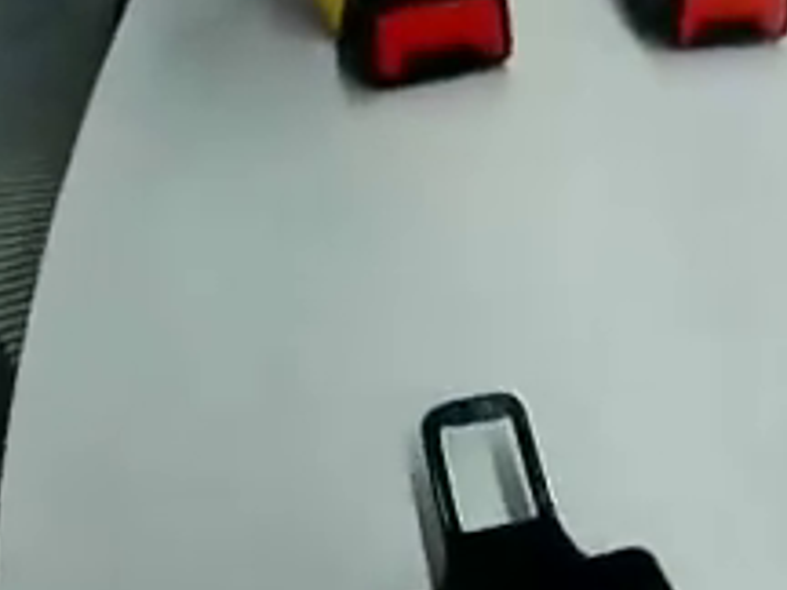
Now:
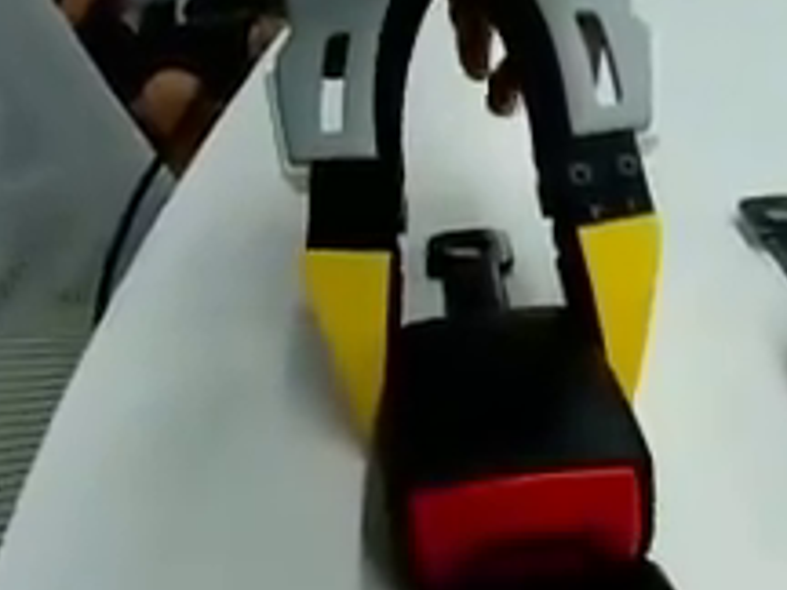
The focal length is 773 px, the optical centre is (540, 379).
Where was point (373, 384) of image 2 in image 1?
out of view
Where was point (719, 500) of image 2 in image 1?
[555, 50]
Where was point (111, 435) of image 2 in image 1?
[145, 76]
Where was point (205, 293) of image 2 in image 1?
out of view
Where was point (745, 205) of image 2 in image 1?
out of view
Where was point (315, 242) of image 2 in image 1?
out of view
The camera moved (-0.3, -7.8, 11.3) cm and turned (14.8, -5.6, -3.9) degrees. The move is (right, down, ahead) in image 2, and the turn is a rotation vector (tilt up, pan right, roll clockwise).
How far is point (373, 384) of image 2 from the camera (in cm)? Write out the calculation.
Match in image 1: out of view, so can't triangulate
Depth ≈ 18.0 cm
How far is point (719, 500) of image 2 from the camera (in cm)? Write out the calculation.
Match in image 1: (555, 50)
Lens distortion: too large to triangulate
Depth ≈ 17.9 cm
